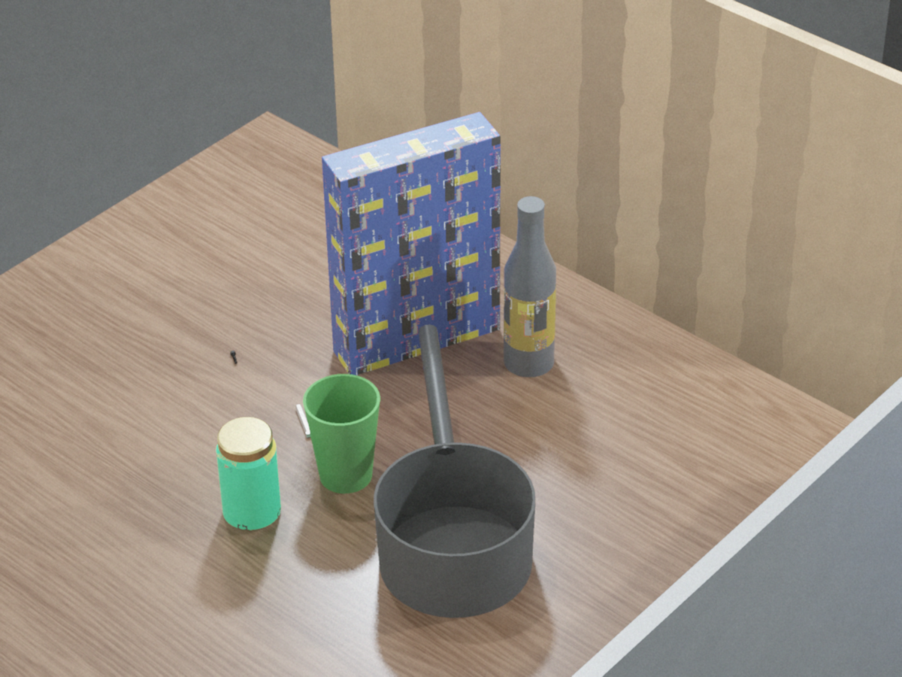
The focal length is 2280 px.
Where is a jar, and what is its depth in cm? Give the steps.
Pixel: (248, 473)
Edge pixels: (242, 417), (254, 529)
Apparent span = sqrt((254 - 242)^2 + (529 - 417)^2) = 113 px
Actual span ≈ 12.6 cm
Distance from the camera = focal length * actual span / apparent span = 2280 * 12.6 / 113 = 254.2 cm
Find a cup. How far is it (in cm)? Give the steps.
Pixel: (343, 429)
Edge pixels: (341, 374), (341, 493)
Apparent span = 493 - 374 = 119 px
Actual span ≈ 13.2 cm
Distance from the camera = focal length * actual span / apparent span = 2280 * 13.2 / 119 = 252.9 cm
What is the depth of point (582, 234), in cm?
301.4
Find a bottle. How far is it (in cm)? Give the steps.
Pixel: (529, 296)
Edge pixels: (503, 286), (555, 286)
Apparent span = 555 - 503 = 52 px
Actual span ≈ 5.9 cm
Distance from the camera = focal length * actual span / apparent span = 2280 * 5.9 / 52 = 258.7 cm
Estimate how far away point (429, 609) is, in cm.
239.3
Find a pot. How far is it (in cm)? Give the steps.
Pixel: (453, 516)
Edge pixels: (387, 468), (528, 476)
Apparent span = sqrt((528 - 387)^2 + (476 - 468)^2) = 141 px
Actual span ≈ 15.1 cm
Distance from the camera = focal length * actual span / apparent span = 2280 * 15.1 / 141 = 244.2 cm
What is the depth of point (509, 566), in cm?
237.4
